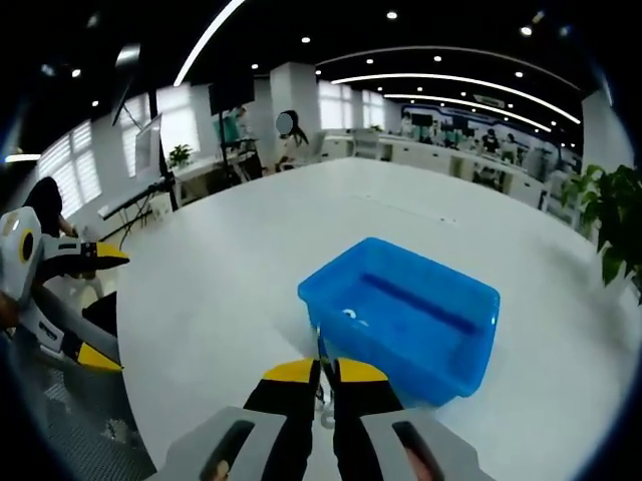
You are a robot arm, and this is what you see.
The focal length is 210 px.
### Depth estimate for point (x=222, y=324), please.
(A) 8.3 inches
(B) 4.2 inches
A

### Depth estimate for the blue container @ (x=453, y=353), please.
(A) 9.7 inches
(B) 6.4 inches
B

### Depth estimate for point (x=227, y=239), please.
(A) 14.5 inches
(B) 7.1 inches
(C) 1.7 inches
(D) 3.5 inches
A

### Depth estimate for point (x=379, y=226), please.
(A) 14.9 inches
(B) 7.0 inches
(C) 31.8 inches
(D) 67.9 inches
A

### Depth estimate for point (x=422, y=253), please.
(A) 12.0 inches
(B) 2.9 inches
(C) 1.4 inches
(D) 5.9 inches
A

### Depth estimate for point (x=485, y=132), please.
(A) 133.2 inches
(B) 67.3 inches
A

